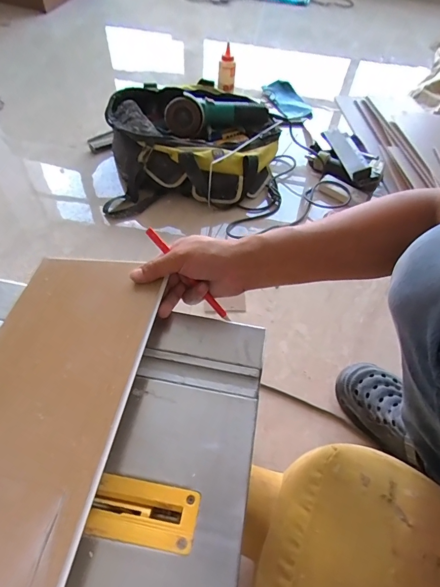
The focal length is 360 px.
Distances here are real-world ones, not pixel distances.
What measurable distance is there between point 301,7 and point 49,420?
2123 millimetres

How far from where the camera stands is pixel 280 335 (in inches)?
28.63

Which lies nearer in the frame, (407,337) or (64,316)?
(407,337)

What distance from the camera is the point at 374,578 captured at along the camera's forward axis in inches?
12.94

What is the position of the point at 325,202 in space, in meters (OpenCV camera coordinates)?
(0.288, -0.249, 0.972)

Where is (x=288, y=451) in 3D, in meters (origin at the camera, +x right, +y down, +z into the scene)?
(0.119, 0.273, 0.614)

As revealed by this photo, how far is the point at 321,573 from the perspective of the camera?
13.47 inches

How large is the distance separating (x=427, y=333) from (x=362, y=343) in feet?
1.49

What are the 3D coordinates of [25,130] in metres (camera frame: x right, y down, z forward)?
(-0.667, -0.560, 1.222)

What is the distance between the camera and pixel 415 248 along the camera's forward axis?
319 mm

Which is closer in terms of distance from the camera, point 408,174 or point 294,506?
point 294,506

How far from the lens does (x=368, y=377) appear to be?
63.2 centimetres

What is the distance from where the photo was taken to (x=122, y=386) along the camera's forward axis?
1.151 ft

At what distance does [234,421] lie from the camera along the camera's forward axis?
14.62 inches

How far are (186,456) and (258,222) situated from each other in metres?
0.70

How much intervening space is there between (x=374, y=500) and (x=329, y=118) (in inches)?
46.48

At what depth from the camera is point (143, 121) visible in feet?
2.93

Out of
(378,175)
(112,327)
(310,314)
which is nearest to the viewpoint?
(112,327)

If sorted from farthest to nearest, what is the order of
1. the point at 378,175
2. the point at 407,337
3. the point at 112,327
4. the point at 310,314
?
the point at 378,175
the point at 310,314
the point at 112,327
the point at 407,337

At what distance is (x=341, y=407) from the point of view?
25.85 inches

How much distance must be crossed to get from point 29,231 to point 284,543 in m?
0.82

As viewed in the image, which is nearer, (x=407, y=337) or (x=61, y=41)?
(x=407, y=337)

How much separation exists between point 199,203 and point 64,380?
2.186 ft
